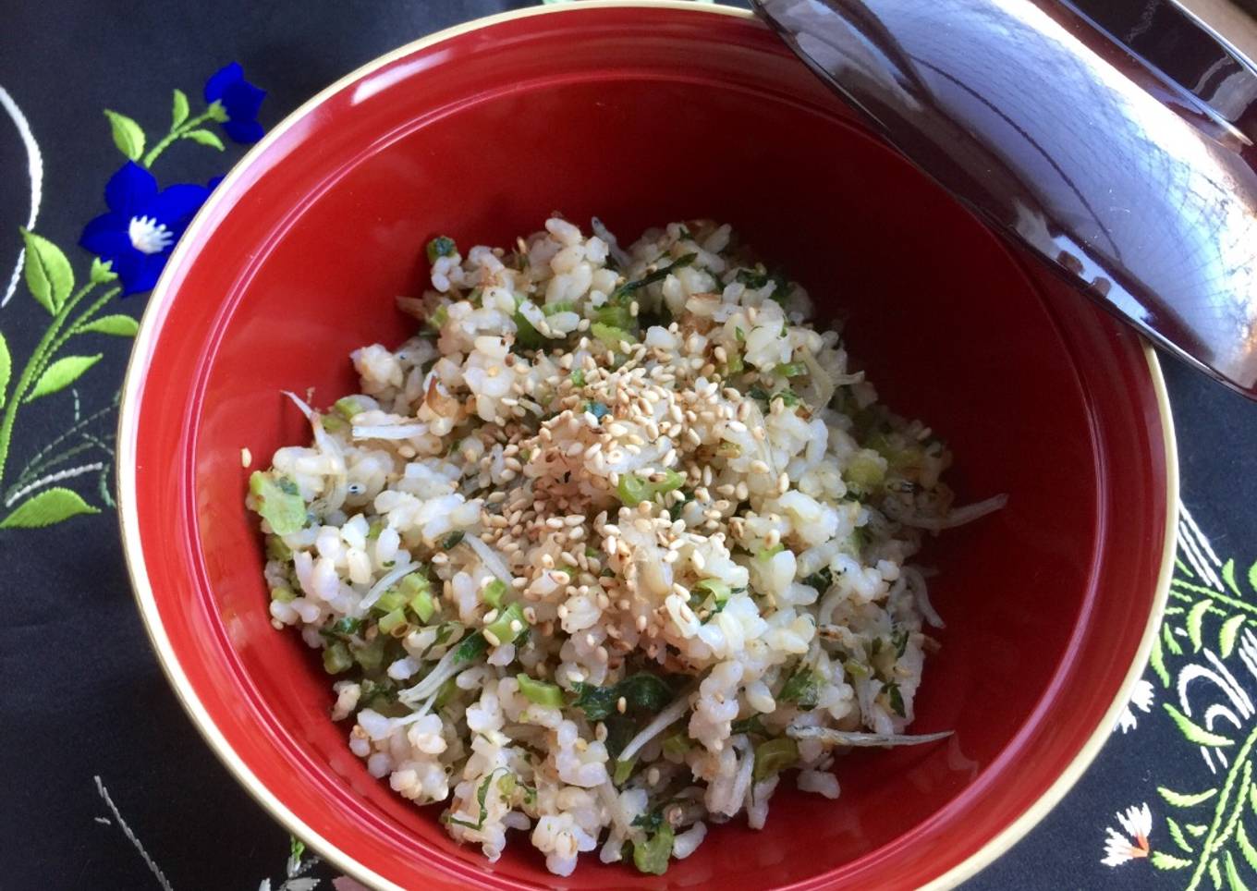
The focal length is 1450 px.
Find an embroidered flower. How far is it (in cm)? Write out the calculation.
Pixel: (140, 225)
Edge pixels: (115, 272), (167, 186)
Apparent span = √((167 - 115)² + (272 - 186)²) = 100 px
Real span ≈ 1.8 cm
Depth = focal length · real span / apparent span = 1450 · 1.8 / 100 = 26.1 cm
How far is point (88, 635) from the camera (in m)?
0.240
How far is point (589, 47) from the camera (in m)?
0.221
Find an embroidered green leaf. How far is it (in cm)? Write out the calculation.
Pixel: (47, 272)
Edge pixels: (33, 233), (59, 308)
Apparent span = √((59 - 33)² + (308 - 233)²) = 79 px
Real span ≈ 1.4 cm
Depth = focal length · real span / apparent span = 1450 · 1.4 / 79 = 25.7 cm
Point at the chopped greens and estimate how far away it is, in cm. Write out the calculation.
Pixel: (628, 689)
Edge pixels: (573, 704), (671, 690)
Apparent span = √((671 - 573)² + (704 - 690)²) = 99 px
Real span ≈ 1.5 cm
Depth = focal length · real span / apparent span = 1450 · 1.5 / 99 = 22.0 cm
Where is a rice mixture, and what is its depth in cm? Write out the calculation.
Pixel: (606, 543)
Edge pixels: (266, 543), (995, 506)
Apparent span = √((995 - 266)² + (543 - 506)²) = 730 px
Real span ≈ 10.9 cm
Depth = focal length · real span / apparent span = 1450 · 10.9 / 730 = 21.7 cm
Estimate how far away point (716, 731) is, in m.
0.208
